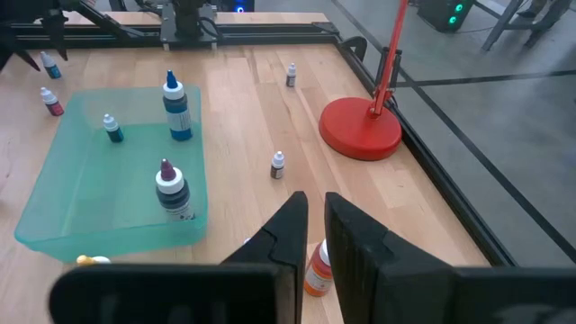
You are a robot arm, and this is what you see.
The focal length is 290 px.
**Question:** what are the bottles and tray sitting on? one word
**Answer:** Table

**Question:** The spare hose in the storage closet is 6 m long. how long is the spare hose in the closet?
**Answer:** 6 m

**Question:** Is the spot at (223,202) located more distant from the camera compared to the spot at (376,115)?
**Answer:** no

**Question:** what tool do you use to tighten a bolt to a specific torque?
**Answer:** A torque wrench

**Question:** how far is the orange bottle at (317,267) from the spot at (555,185) in real life
Measure in cm. Leave out the unit.
**Answer:** 233.2

**Question:** What's the depth to the spot at (281,195)? Measure in cm. Leave out the unit.
**Answer:** 42.7

**Question:** Need depth of the orange bottle at (317,267) from the camera. Measure in cm. Leave out the unit.
**Answer:** 30.5

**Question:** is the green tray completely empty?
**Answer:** No, it has bottles in it.

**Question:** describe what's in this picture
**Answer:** A gripper reaches over a wooden table with several small bottles, a green tray holding some of them, and a round red base with a pole.

